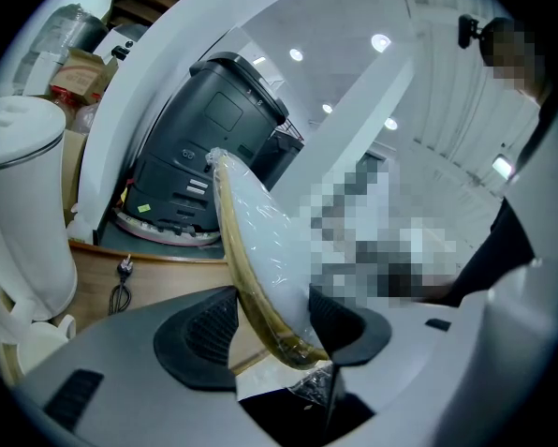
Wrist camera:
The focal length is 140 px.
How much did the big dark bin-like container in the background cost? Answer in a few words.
Can't tell from the photo.

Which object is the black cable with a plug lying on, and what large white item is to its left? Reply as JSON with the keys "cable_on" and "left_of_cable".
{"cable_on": "wooden surface", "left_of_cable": "white kettle or jug"}

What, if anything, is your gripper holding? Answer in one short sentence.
I'm holding a flat, rounded item with a pale face and a yellowish-brown edge, wrapped in clear plastic.

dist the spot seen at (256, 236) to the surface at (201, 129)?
roughly 0.660 m

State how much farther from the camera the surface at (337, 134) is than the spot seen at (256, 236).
roughly 0.542 m

